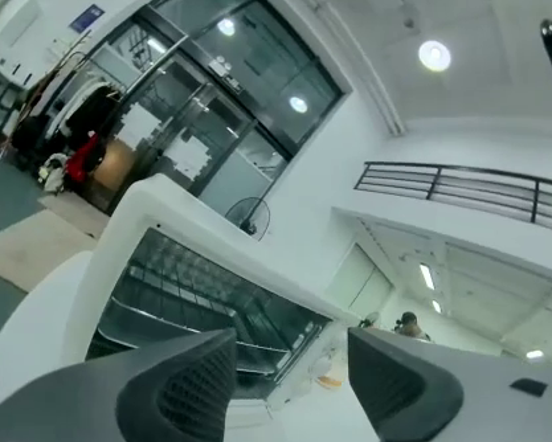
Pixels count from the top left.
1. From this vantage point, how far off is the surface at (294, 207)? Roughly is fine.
3.4 m
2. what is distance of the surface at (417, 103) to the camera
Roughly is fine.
3.4 m
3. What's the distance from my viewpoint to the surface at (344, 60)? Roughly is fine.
3.2 m
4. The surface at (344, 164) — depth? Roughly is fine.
3.7 m
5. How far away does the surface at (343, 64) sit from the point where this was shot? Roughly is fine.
3.2 m
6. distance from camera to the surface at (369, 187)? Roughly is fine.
3.5 m
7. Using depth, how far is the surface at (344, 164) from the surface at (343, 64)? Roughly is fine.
2.0 m
